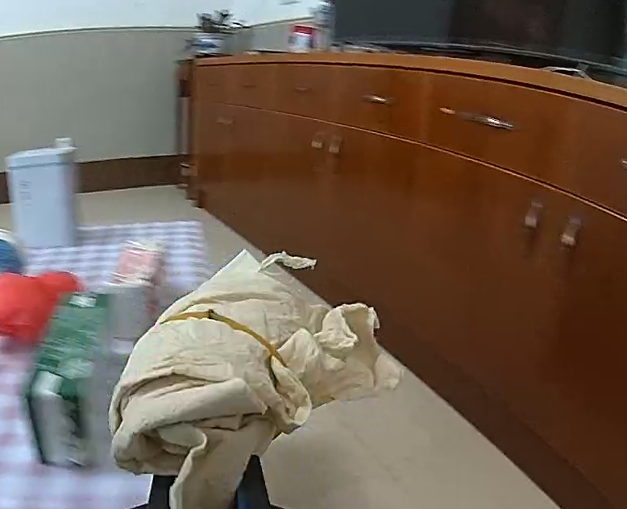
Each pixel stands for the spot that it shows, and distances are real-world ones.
Question: Any idea how far the point at (60,377) is from the point at (475,218)? Roughly is fine.
Answer: ~92 cm

Question: Any idea how far the point at (421,88) is from the point at (68,187)? Roughly is fine.
Answer: ~83 cm

Question: Any idea how far the point at (68,110) is from the point at (133,436)? Roughly is fine.
Answer: ~282 cm

Question: What's the distance to the point at (68,110) from the camera position? Roughly is fine.
Answer: ~245 cm

Question: Pick the nearer of the point at (133,436) and the point at (68,187).
Answer: the point at (133,436)

Question: what is distance of the point at (310,256) to the camera
Roughly is fine.
Answer: ~161 cm

Question: how much farther is the point at (475,218) compared to the point at (60,377)
Roughly is fine.
Answer: ~77 cm

Question: At what distance from the camera does the point at (421,88) appear? Roughly is fine.
Answer: ~110 cm

